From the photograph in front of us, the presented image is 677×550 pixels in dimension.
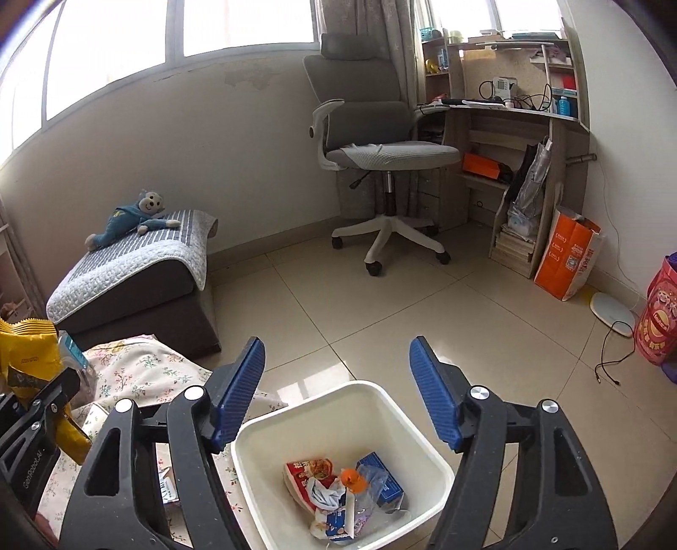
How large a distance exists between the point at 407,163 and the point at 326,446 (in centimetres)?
83.7

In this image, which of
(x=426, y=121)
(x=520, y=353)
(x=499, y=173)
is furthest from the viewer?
(x=426, y=121)

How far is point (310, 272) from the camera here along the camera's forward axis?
1.119 m

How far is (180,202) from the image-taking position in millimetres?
1015

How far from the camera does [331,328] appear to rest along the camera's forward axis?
819 mm

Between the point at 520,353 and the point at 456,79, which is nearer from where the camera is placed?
the point at 520,353

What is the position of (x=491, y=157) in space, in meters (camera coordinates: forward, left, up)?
(1.150, -0.839, 0.656)

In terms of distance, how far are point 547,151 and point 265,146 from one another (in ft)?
3.924

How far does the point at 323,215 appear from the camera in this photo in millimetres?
1408

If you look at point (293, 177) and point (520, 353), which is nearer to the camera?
point (520, 353)

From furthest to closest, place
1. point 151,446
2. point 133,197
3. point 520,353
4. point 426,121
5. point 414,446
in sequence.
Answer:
point 426,121 > point 133,197 > point 520,353 > point 414,446 > point 151,446

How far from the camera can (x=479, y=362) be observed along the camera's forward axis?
0.628 metres

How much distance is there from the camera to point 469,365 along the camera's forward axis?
0.626 meters

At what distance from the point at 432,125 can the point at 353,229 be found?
0.734 m

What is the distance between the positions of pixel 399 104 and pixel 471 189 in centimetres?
69.6

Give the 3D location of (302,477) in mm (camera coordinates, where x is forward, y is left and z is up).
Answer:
(352, 63, -351)

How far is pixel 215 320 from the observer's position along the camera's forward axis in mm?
845

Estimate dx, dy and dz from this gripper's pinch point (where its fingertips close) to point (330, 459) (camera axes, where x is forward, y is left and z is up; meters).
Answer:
(0.263, 0.017, -0.297)

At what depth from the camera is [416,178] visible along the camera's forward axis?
1.326 metres

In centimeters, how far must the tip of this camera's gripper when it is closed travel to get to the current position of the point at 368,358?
61.0

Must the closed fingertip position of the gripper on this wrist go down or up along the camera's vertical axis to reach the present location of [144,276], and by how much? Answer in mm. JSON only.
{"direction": "up", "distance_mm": 35}

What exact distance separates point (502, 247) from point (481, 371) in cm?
66.0

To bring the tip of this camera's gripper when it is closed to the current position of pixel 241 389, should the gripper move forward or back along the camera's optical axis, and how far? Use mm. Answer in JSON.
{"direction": "back", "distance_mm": 42}

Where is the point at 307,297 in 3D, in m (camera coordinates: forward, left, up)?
(0.973, 0.116, -0.078)

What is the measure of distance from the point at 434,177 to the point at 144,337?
138.5 cm

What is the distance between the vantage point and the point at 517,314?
0.753m

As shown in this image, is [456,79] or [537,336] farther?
[456,79]
